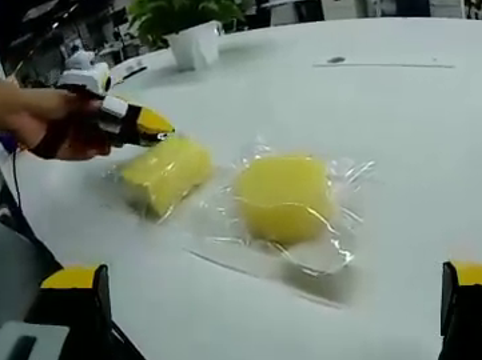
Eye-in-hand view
How wide is the yellow silicone block seen at (283,190), for grasping purposes? (Unit: centimeters) No need to be exact. Leave out the unit. 7
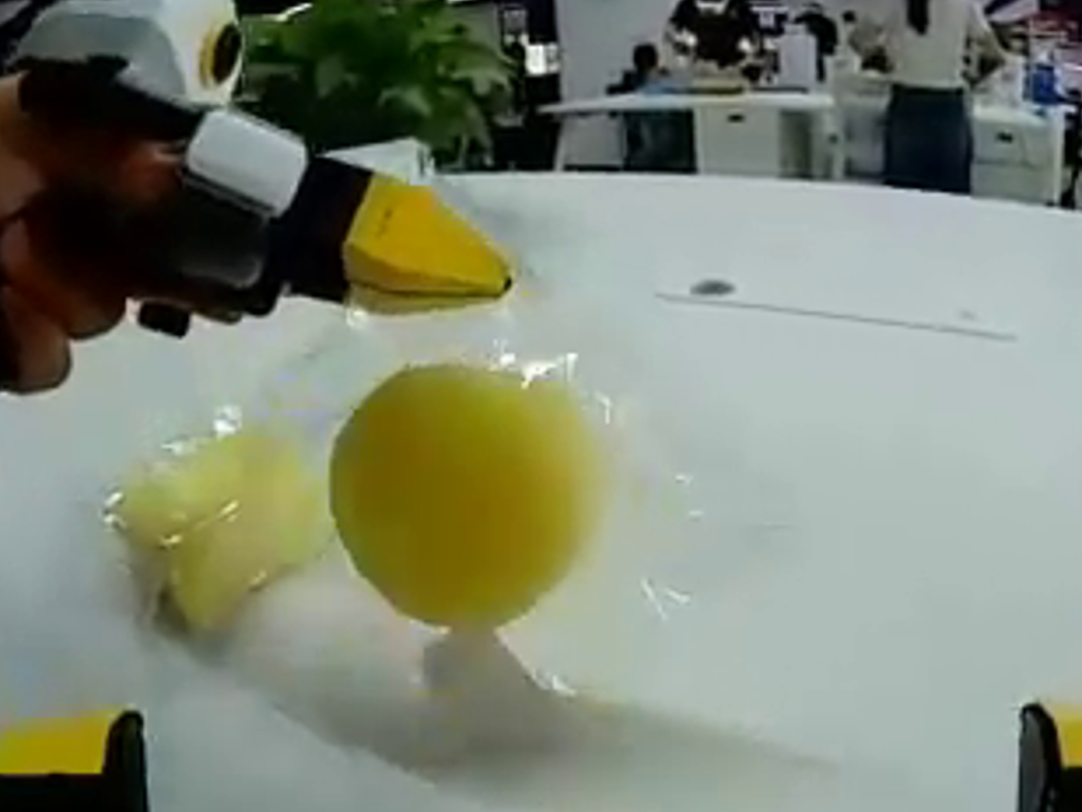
How wide is the round yellow silicone block seen at (463,470), for grasping purposes? (Unit: centimeters) No need to be exact. Leave out the unit. 8
